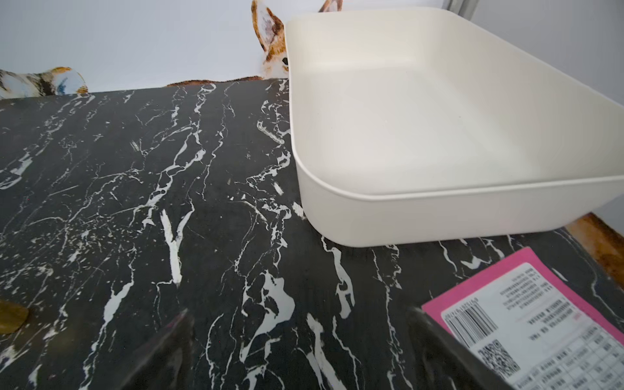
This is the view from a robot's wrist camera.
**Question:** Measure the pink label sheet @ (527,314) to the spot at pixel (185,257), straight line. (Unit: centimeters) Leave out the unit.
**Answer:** 26.0

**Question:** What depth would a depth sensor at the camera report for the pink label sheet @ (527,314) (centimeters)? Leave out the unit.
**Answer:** 15.0

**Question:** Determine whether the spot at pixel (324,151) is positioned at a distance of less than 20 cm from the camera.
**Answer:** no

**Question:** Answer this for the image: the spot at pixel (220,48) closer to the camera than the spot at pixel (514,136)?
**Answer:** no

